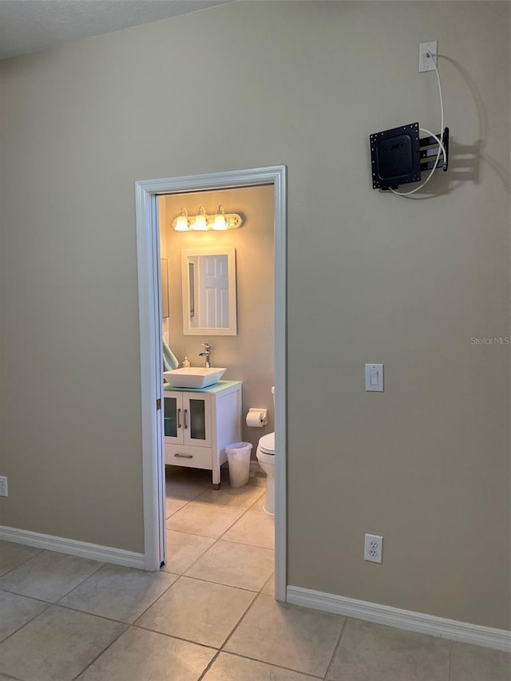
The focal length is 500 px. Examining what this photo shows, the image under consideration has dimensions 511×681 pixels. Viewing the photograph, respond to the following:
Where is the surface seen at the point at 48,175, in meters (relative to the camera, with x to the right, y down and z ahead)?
(-1.11, -0.89, 2.66)

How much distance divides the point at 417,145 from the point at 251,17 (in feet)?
3.18

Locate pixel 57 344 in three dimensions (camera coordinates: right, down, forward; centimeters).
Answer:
(-108, 2, 271)

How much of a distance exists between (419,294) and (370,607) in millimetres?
1377

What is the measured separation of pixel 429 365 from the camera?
202cm

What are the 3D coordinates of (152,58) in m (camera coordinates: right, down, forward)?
(-0.49, -1.35, 2.38)

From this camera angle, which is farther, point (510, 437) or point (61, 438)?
point (61, 438)

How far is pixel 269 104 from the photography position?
86.0 inches

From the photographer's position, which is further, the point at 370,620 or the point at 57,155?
the point at 57,155

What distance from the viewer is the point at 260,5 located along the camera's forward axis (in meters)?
2.16

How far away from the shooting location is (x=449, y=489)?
79.7 inches

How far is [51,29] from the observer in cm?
241

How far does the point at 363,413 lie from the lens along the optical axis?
214 cm

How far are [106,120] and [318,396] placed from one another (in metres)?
1.72

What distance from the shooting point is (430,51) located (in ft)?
6.31

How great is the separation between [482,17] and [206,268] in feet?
8.69

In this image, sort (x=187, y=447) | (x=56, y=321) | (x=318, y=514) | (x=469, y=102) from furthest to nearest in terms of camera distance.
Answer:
1. (x=187, y=447)
2. (x=56, y=321)
3. (x=318, y=514)
4. (x=469, y=102)

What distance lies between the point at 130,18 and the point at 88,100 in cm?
44

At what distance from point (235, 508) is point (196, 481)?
62cm

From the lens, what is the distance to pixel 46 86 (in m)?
2.62

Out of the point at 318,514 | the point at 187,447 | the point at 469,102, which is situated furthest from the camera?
the point at 187,447

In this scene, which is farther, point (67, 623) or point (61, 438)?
point (61, 438)

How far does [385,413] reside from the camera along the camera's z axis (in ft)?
6.90
